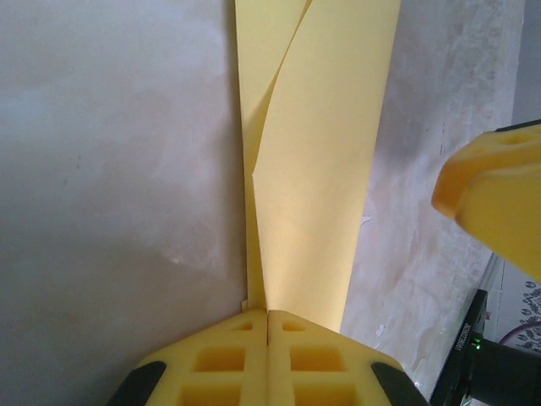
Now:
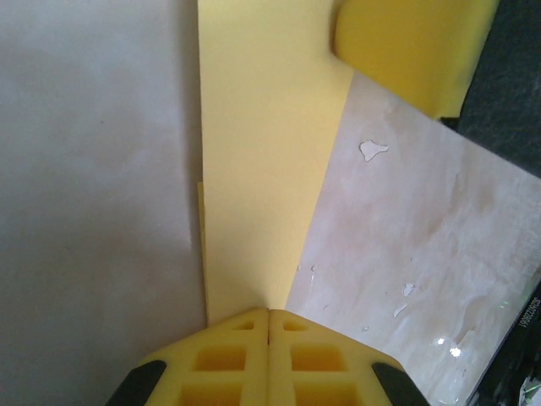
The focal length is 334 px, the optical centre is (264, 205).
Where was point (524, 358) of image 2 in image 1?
[460, 377]
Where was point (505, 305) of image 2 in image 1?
[446, 333]
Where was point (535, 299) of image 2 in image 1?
[466, 325]
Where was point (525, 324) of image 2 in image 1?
[460, 348]
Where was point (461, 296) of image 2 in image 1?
[416, 330]
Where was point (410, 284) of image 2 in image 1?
[382, 325]
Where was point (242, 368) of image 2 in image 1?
on the gripper
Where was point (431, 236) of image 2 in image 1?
[397, 283]
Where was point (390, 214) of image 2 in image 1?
[370, 270]
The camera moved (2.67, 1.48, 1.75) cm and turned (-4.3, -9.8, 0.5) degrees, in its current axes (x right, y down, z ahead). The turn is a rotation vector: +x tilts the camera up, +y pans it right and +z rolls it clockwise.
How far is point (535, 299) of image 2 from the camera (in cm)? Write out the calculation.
In image 1: (466, 325)
Lens distortion: small
Without the rotation = (466, 325) rotated by (4.3, 9.8, -0.5) degrees = (548, 309)
Disparity in x = 548 − 535 = 13 px
Pixels from centre = 548 − 264 = 284 px
Depth = (focal length × move right − pixels from centre × move ahead) / disparity = (334 × 2.67 − 284 × 1.75) / 13 = (891.78 − 497) / 13 = 394.78 / 13 = 30.4 cm
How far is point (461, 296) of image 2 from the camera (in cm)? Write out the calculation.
In image 1: (416, 330)
Lens distortion: small
Without the rotation = (416, 330) rotated by (4.3, 9.8, -0.5) degrees = (487, 311)
Disparity in x = 487 − 461 = 26 px
Pixels from centre = 487 − 264 = 223 px
Depth = (focal length × move right − pixels from centre × move ahead) / disparity = (334 × 2.67 − 223 × 1.75) / 26 = (891.78 − 390.25) / 26 = 501.53 / 26 = 19.3 cm
